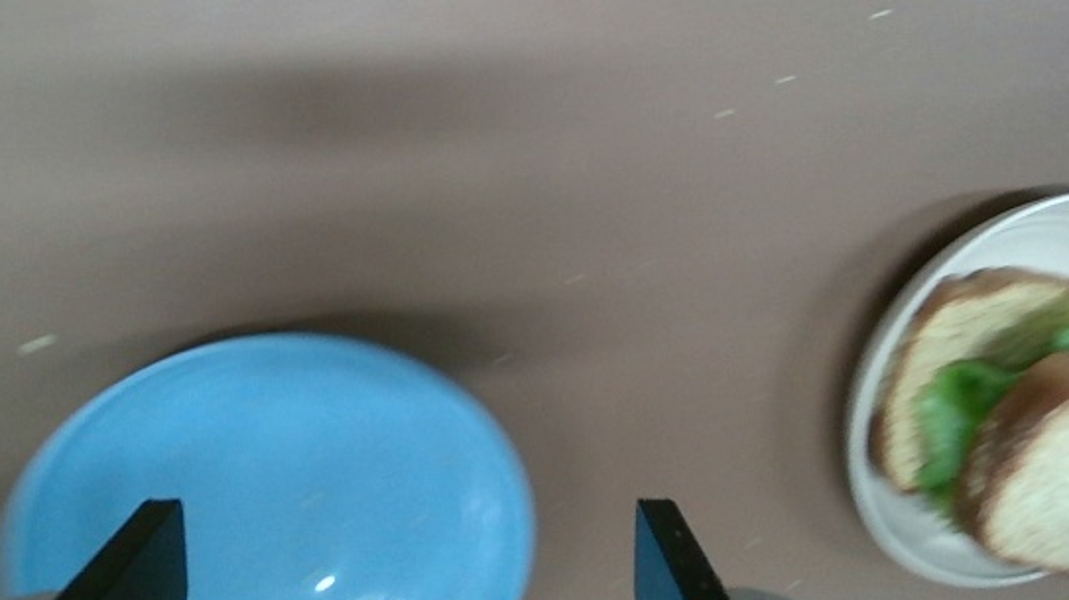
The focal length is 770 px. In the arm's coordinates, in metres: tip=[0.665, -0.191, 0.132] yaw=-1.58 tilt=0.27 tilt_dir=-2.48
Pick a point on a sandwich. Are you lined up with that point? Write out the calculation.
Sandwich: pixel (977, 429)
Where the gripper would land: (370, 275)
Gap right in the image ≈ 0.250 m
Gap up in the image ≈ -0.074 m
Image right, in the arm's axes = (cos(yaw), sin(yaw)) = (cos(-1.58), sin(-1.58)) = (-0.009, -1.000)
Image up, in the arm's axes = (-sin(yaw), cos(yaw)) = (1.000, -0.009)
Move = gap right × image right + gap up × image up = 0.250 × (-0.009, -1.000) + (-0.074) × (1.000, -0.009) = (-0.076, -0.249) m
New position = tip + move = (0.665, -0.191) + (-0.076, -0.249) = (0.589, -0.440) m
Distance to move = √((-0.076)² + (-0.249)²) = 0.260 m
Lined up (within 0.02 m)? 0.260 ≥ 0.02, so no
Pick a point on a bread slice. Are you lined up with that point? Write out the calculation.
Bread slice: pixel (1020, 488)
Where the gripper would land: (370, 275)
Gap right in the image ≈ 0.256 m
Gap up in the image ≈ -0.091 m
Image right, in the arm's axes = (cos(yaw), sin(yaw)) = (cos(-1.58), sin(-1.58)) = (-0.009, -1.000)
Image up, in the arm's axes = (-sin(yaw), cos(yaw)) = (1.000, -0.009)
Move = gap right × image right + gap up × image up = 0.256 × (-0.009, -1.000) + (-0.091) × (1.000, -0.009) = (-0.093, -0.255) m
New position = tip + move = (0.665, -0.191) + (-0.093, -0.255) = (0.572, -0.446) m
Distance to move = √((-0.093)² + (-0.255)²) = 0.271 m
Lined up (within 0.02 m)? 0.271 ≥ 0.02, so no
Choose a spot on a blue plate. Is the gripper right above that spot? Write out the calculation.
Blue plate: pixel (351, 492)
Where the gripper would land: (370, 275)
Gap right in the image ≈ -0.014 m
Gap up in the image ≈ -0.091 m
Image right, in the arm's axes = (cos(yaw), sin(yaw)) = (cos(-1.58), sin(-1.58)) = (-0.009, -1.000)
Image up, in the arm's axes = (-sin(yaw), cos(yaw)) = (1.000, -0.009)
Move = gap right × image right + gap up × image up = -0.014 × (-0.009, -1.000) + (-0.091) × (1.000, -0.009) = (-0.091, 0.015) m
New position = tip + move = (0.665, -0.191) + (-0.091, 0.015) = (0.574, -0.176) m
Distance to move = √((-0.091)² + 0.015²) = 0.092 m
Lined up (within 0.02 m)? 0.092 ≥ 0.02, so no
